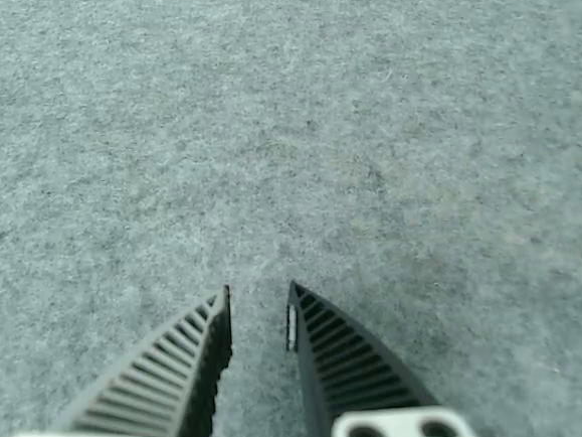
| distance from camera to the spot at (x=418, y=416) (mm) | 77 |
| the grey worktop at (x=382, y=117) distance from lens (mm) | 265 |
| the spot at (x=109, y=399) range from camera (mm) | 86 |
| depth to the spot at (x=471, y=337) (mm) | 195 |
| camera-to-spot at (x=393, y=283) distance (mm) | 209 |
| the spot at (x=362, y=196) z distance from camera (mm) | 240 |
